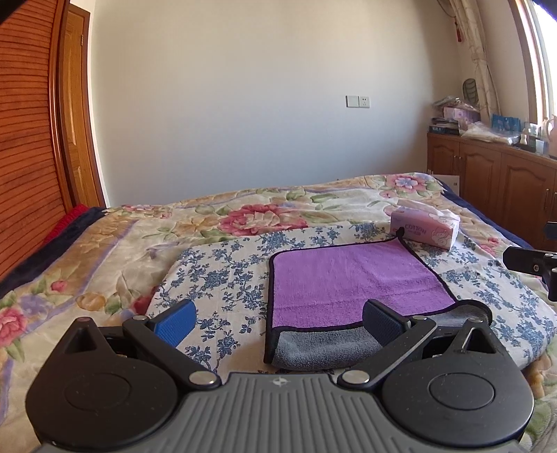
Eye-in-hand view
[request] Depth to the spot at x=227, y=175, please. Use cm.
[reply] About 171.7 cm
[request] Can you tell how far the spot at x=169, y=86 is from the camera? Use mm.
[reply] About 1400 mm
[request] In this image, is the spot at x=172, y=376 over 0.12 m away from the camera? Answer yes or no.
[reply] No
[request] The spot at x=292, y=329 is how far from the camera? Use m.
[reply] About 0.315 m
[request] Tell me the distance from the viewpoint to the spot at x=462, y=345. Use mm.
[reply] About 67 mm
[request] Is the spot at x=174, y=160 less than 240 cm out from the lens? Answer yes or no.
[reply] Yes
